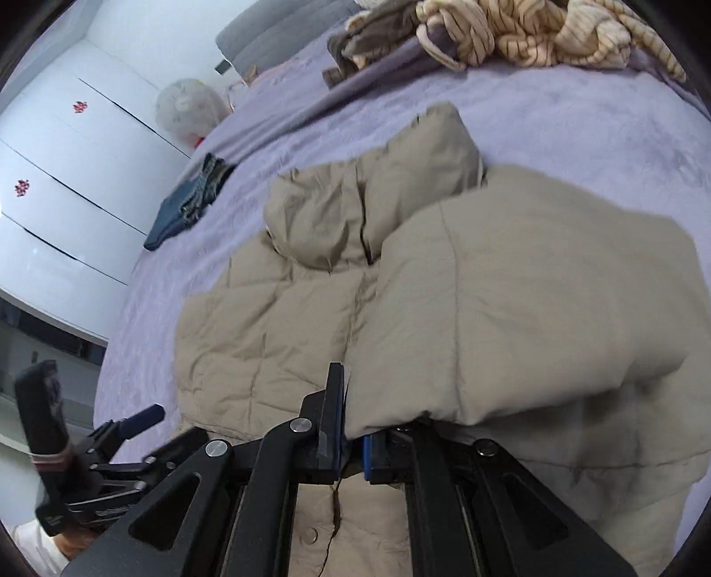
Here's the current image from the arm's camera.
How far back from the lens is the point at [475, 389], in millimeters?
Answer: About 71 mm.
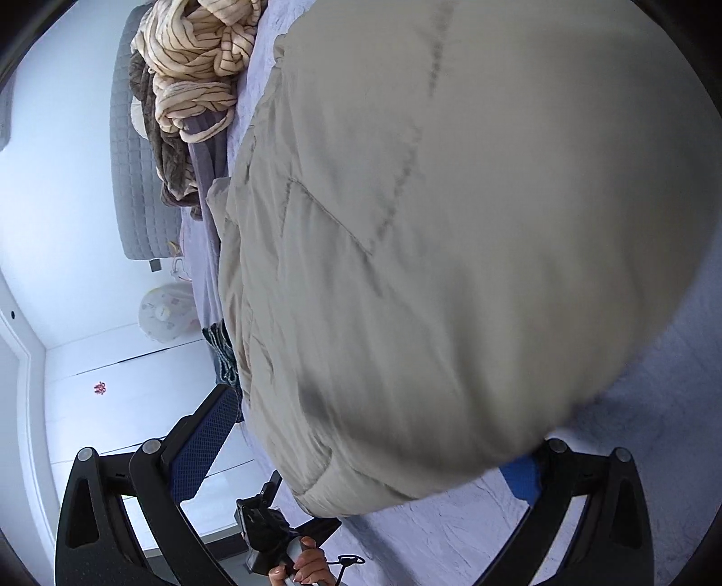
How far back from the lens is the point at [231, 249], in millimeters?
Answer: About 229 mm.
